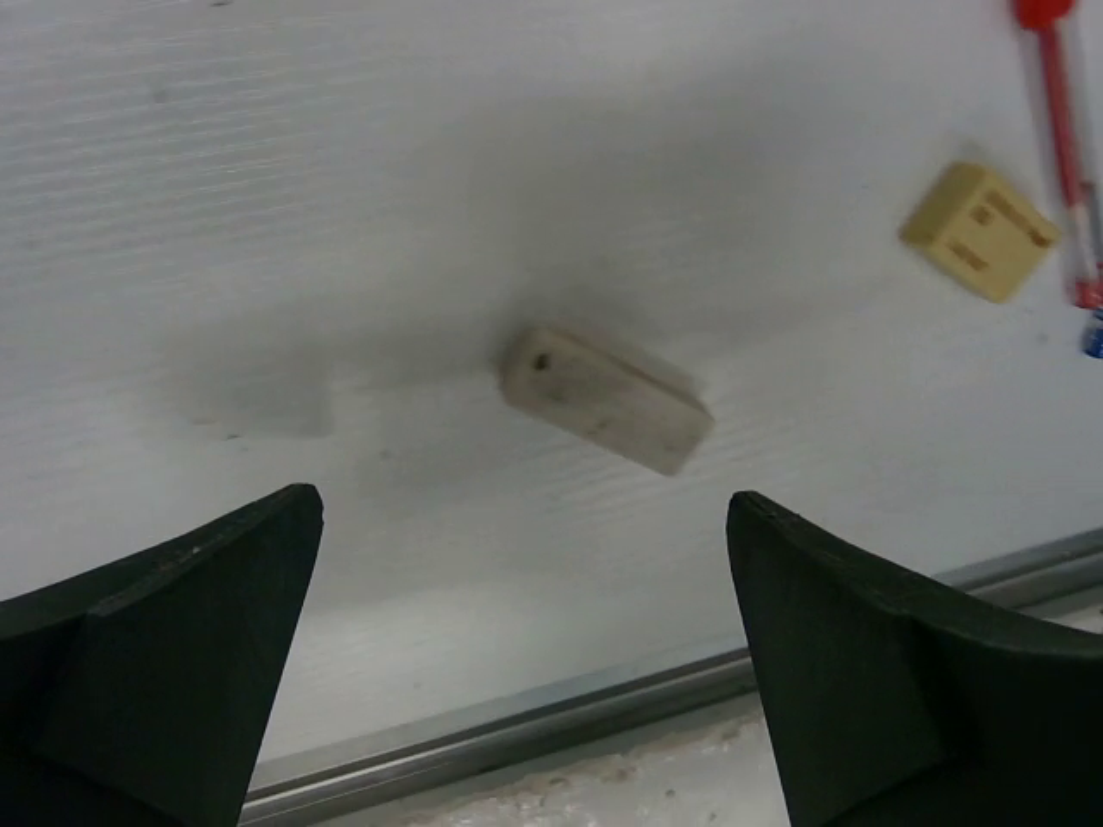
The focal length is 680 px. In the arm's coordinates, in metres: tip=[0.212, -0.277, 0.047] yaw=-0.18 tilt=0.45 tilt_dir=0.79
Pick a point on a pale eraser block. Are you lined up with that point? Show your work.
Pale eraser block: at (607, 400)
Where the gripper would land: (494, 436)
Error right in the picture ≈ 0.026 m
Error up in the picture ≈ 0.013 m
Picture right, in the arm's axes = (cos(yaw), sin(yaw)) = (cos(-0.18), sin(-0.18)) = (0.984, -0.179)
Picture up, in the arm's axes = (-sin(yaw), cos(yaw)) = (0.179, 0.984)
Move = error right · picture right + error up · picture up = 0.026 · (0.984, -0.179) + 0.013 · (0.179, 0.984) = (0.028, 0.008) m
Goal = tip + move = (0.212, -0.277) + (0.028, 0.008) = (0.240, -0.269) m
Distance to move = √(0.028² + 0.008²) = 0.029 m
Lined up (within 0.02 m)? 0.029 ≥ 0.02, so no
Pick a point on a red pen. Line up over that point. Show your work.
Red pen: at (1060, 138)
Where the gripper would land: (494, 436)
Error right in the picture ≈ 0.140 m
Error up in the picture ≈ 0.069 m
Picture right, in the arm's axes = (cos(yaw), sin(yaw)) = (cos(-0.18), sin(-0.18)) = (0.984, -0.179)
Picture up, in the arm's axes = (-sin(yaw), cos(yaw)) = (0.179, 0.984)
Move = error right · picture right + error up · picture up = 0.140 · (0.984, -0.179) + 0.069 · (0.179, 0.984) = (0.150, 0.043) m
Goal = tip + move = (0.212, -0.277) + (0.150, 0.043) = (0.362, -0.234) m
Distance to move = √(0.150² + 0.043²) = 0.156 m
Lined up already (within 0.02 m)? 0.156 ≥ 0.02, so no
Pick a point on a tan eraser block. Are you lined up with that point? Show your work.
Tan eraser block: at (979, 231)
Where the gripper would land: (494, 436)
Error right in the picture ≈ 0.115 m
Error up in the picture ≈ 0.050 m
Picture right, in the arm's axes = (cos(yaw), sin(yaw)) = (cos(-0.18), sin(-0.18)) = (0.984, -0.179)
Picture up, in the arm's axes = (-sin(yaw), cos(yaw)) = (0.179, 0.984)
Move = error right · picture right + error up · picture up = 0.115 · (0.984, -0.179) + 0.050 · (0.179, 0.984) = (0.122, 0.029) m
Goal = tip + move = (0.212, -0.277) + (0.122, 0.029) = (0.334, -0.248) m
Distance to move = √(0.122² + 0.029²) = 0.125 m
Lined up (within 0.02 m)? 0.125 ≥ 0.02, so no
